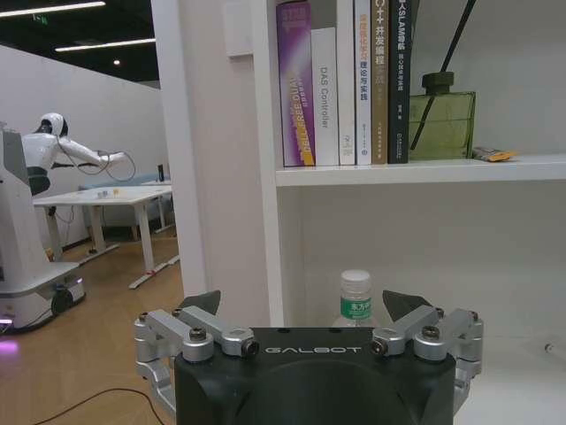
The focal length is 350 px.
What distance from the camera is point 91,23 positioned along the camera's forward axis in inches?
209.59

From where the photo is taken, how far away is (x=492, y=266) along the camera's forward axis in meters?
0.628

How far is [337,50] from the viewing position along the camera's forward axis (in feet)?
1.393

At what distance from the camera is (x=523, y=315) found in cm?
63.8

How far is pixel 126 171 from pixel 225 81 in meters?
4.075

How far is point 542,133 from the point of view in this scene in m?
0.571

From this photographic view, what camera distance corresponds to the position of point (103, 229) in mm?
4273

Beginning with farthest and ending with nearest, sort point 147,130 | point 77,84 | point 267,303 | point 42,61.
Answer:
point 147,130 → point 77,84 → point 42,61 → point 267,303

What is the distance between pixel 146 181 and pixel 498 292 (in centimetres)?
418.6

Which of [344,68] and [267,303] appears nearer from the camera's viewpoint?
[344,68]

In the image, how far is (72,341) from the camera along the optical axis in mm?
2101

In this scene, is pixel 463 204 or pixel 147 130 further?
pixel 147 130

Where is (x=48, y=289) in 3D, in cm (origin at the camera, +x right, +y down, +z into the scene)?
(-160.2, 49.3, 234.5)

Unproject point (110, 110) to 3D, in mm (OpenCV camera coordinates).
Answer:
(-2266, -1384, 4508)

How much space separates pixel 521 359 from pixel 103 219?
4.434 meters

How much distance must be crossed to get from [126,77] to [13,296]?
4470mm

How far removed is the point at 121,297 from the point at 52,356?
0.730m

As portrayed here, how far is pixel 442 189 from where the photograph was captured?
2.006ft

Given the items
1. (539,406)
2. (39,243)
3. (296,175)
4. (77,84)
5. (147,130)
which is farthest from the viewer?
(147,130)

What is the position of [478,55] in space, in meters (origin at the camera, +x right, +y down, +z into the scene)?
(0.318, -0.262, 0.562)

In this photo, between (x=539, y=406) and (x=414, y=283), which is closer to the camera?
(x=539, y=406)

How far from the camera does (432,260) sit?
645 millimetres

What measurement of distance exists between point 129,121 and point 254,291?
4.836 meters
